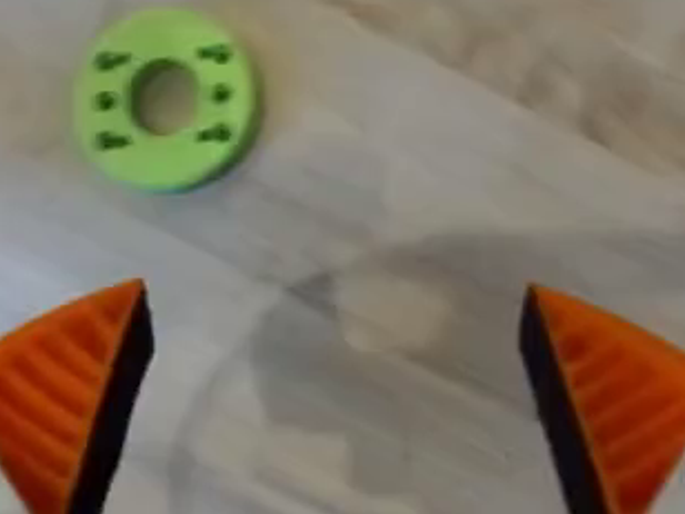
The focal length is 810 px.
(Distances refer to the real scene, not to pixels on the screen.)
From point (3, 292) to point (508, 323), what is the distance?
260mm

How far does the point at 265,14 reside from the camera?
415mm

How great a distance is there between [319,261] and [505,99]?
124mm

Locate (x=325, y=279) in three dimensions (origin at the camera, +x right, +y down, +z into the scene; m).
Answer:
(-0.009, 0.011, 0.414)

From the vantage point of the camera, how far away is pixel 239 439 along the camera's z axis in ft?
1.361

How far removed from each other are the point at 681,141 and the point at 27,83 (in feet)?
1.092

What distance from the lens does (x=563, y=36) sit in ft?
1.350

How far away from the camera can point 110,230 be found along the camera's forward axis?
1.366 ft

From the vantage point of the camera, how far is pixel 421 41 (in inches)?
16.26

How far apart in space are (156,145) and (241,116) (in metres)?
0.044

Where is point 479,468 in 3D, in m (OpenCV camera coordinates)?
(0.069, 0.107, 0.413)

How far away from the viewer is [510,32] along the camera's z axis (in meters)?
0.412

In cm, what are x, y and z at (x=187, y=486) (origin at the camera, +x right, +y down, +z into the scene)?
(-8.0, 11.8, 41.5)

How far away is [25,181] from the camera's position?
41.7 cm

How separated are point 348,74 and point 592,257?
15.3 cm

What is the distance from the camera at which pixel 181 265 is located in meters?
0.416

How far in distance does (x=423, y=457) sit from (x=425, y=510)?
0.089 ft

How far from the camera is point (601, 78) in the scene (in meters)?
0.411
